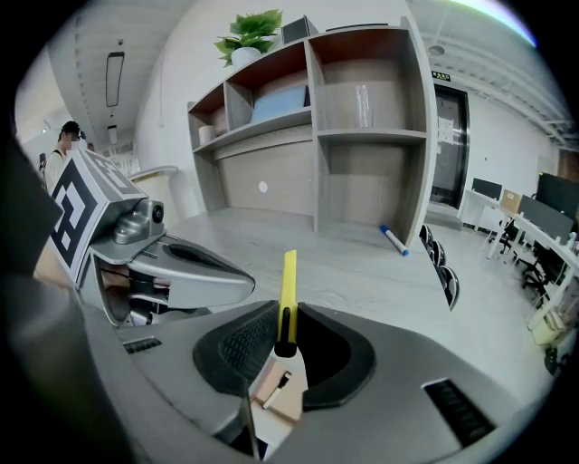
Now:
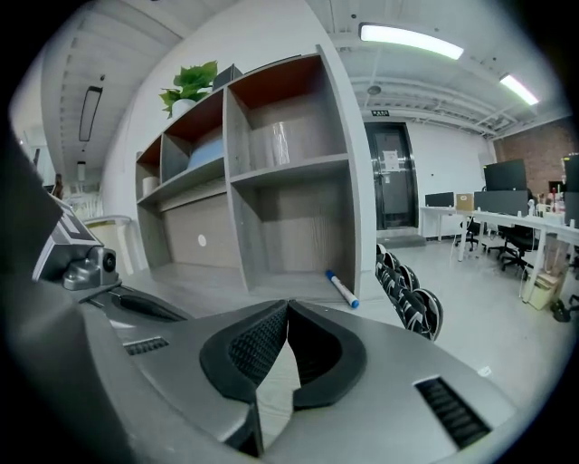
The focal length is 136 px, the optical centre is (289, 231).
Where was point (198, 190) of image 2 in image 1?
[264, 139]
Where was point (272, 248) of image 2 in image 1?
[336, 199]
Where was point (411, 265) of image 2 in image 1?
[442, 244]
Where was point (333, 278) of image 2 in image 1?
[387, 232]
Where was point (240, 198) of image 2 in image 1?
[321, 151]
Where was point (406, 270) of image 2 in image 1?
[438, 246]
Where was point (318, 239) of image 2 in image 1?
[379, 197]
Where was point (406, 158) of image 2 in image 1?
[462, 131]
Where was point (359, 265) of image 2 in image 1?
[414, 226]
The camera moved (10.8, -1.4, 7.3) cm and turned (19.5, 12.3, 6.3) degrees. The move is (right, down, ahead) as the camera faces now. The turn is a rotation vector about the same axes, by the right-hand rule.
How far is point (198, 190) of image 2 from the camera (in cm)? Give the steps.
Match in image 1: (264, 139)
Lens distortion: too large to triangulate
Depth by eye ≈ 44.5 cm
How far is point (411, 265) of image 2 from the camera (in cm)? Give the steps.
Match in image 1: (442, 244)
Lens distortion: too large to triangulate
Depth by eye ≈ 152.0 cm
